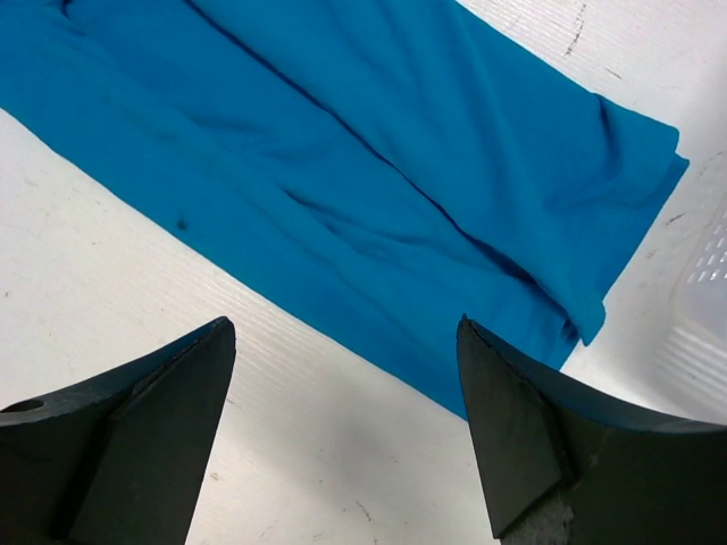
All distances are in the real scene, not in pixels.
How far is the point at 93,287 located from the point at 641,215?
35.9cm

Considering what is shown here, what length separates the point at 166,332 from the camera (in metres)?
0.298

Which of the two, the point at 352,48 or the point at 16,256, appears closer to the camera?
the point at 352,48

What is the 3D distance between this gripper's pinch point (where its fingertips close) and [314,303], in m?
0.142

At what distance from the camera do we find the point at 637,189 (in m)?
0.268

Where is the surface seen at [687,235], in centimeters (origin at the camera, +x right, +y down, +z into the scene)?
(20.2, -2.7, 27.4)

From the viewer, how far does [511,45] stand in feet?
0.899

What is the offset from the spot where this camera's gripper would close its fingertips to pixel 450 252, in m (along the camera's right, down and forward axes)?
(0.061, -0.033, 0.133)

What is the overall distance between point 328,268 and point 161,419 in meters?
0.196

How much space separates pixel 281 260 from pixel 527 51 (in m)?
0.203

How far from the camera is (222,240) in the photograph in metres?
0.289

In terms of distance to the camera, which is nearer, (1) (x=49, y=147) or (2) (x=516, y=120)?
(2) (x=516, y=120)

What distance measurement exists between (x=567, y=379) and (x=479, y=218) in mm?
194

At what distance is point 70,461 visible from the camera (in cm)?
6.5

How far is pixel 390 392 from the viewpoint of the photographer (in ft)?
0.950

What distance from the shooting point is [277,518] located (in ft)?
0.973

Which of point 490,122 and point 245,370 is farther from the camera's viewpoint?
point 245,370

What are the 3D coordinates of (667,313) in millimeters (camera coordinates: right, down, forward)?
(190, 22, 276)

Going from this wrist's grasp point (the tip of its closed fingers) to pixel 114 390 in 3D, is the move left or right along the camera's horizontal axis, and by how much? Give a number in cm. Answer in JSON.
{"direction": "left", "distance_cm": 4.1}

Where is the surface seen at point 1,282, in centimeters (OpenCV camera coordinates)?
(-25.0, 0.2, 30.3)

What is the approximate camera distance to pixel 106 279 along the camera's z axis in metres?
0.299

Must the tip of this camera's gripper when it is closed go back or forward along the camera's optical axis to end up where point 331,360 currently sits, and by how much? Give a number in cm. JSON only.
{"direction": "forward", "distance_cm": 14.2}

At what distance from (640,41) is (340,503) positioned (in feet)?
1.152

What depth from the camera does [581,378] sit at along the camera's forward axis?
0.281 metres
